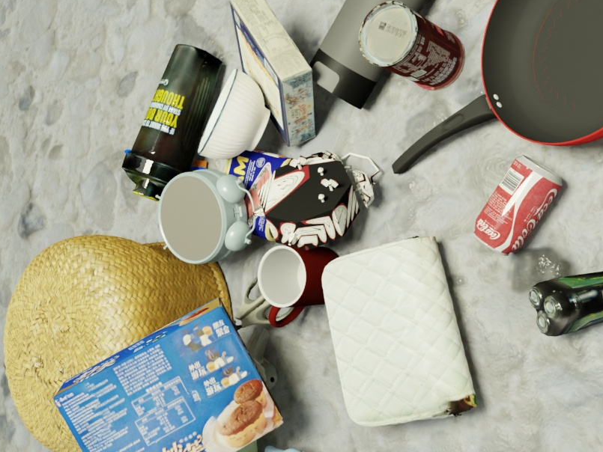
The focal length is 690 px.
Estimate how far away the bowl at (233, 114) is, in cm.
86.9
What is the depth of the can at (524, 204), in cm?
70.8
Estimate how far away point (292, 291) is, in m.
0.803
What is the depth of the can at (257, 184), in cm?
90.6
